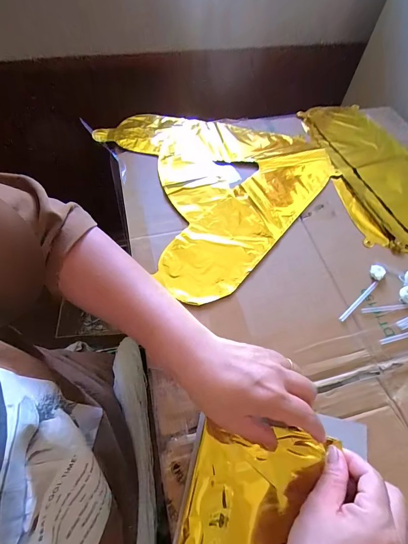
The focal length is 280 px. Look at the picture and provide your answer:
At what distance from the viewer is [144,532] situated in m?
0.393

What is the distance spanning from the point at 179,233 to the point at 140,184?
12.5cm

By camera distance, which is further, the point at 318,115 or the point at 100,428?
the point at 318,115

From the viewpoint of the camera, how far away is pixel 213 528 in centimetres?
23.4

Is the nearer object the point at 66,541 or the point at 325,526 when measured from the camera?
the point at 325,526

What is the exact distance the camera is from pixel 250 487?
25.4 cm

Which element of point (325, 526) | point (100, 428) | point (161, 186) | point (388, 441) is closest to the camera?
point (325, 526)

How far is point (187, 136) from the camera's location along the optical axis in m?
0.520

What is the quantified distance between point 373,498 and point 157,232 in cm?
35.3

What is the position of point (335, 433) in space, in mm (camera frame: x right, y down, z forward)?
(130, 160, 282)

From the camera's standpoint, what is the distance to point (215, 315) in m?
0.342

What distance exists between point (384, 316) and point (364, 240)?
11.8 cm

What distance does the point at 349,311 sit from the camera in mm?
349

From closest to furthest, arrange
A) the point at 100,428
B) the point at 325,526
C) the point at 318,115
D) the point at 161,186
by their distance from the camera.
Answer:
1. the point at 325,526
2. the point at 100,428
3. the point at 161,186
4. the point at 318,115

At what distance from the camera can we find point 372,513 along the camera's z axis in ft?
0.674

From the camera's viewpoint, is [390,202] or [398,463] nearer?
[398,463]

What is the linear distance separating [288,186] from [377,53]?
547mm

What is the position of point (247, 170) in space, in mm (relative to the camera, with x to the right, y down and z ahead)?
(72, -170, 476)

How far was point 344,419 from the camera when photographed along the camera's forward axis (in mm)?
290

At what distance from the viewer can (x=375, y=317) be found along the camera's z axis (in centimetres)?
35.0

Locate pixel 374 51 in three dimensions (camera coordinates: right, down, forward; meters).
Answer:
(0.424, -0.546, 0.706)

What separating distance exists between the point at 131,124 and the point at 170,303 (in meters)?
0.411

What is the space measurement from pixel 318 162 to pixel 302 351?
0.339 m
